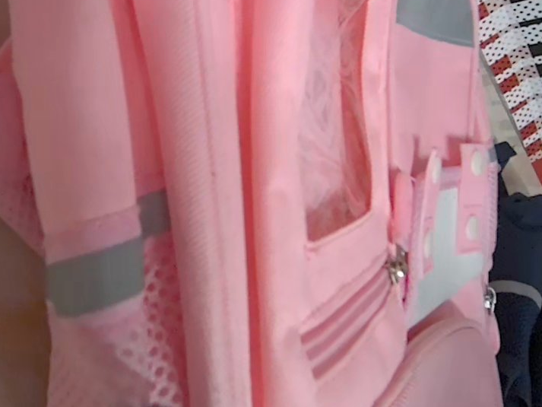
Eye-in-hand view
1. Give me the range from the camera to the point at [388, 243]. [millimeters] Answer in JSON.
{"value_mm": 226}
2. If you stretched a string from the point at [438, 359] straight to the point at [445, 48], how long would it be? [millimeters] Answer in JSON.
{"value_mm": 137}
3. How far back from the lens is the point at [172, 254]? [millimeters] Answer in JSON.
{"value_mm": 103}
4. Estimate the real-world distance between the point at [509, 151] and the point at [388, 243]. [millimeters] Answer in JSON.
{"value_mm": 391}
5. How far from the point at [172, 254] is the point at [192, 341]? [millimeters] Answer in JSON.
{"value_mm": 16}
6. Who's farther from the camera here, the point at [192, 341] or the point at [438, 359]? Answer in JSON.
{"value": "point at [438, 359]"}
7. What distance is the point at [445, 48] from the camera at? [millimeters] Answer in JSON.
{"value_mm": 280}
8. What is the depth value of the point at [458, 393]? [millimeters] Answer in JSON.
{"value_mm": 279}
